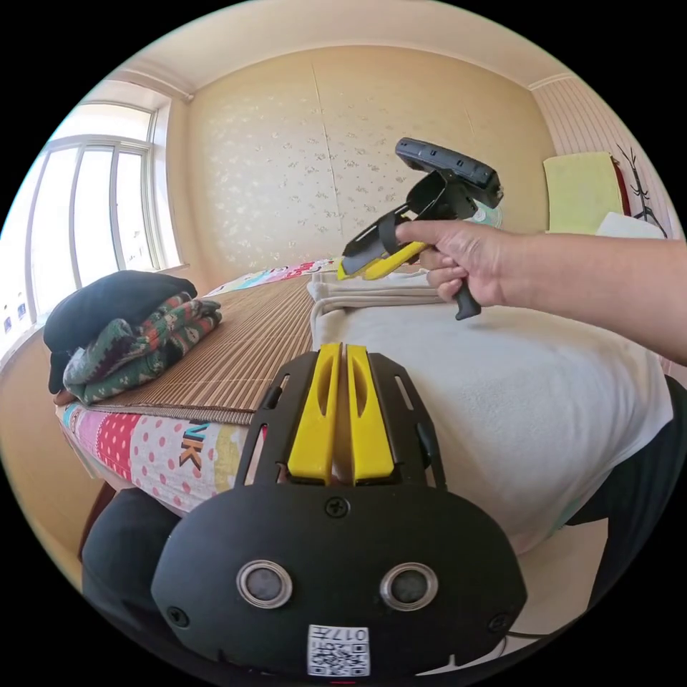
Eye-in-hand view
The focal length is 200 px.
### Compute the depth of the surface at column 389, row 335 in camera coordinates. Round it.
approx. 23 cm

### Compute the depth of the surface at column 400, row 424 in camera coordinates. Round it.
approx. 8 cm

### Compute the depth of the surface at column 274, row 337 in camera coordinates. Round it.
approx. 28 cm

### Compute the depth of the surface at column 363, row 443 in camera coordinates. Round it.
approx. 7 cm

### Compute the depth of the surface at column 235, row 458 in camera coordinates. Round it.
approx. 12 cm

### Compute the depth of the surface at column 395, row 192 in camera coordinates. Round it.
approx. 129 cm

